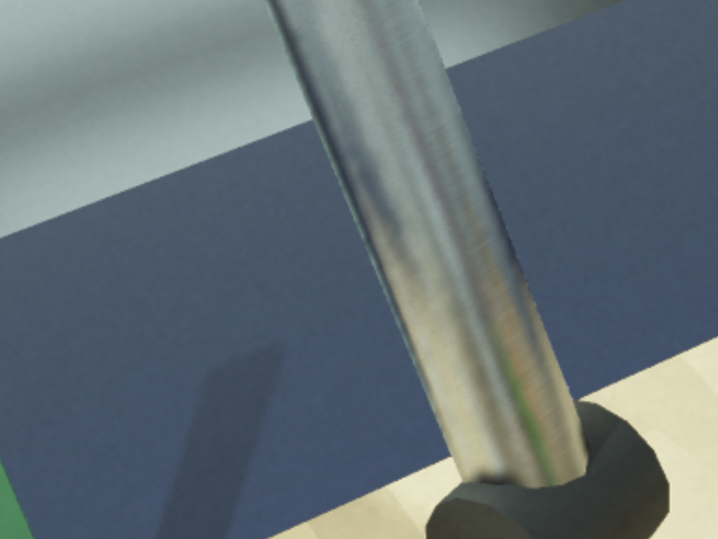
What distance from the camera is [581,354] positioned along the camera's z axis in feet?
9.154

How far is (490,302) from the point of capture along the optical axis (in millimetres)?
470

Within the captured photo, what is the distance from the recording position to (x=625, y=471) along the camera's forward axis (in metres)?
0.501

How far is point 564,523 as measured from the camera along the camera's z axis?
48.1 centimetres

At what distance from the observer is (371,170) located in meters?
0.458

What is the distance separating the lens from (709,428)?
0.740m

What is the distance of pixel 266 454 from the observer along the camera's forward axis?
2.794m

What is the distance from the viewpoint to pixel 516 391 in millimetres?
478
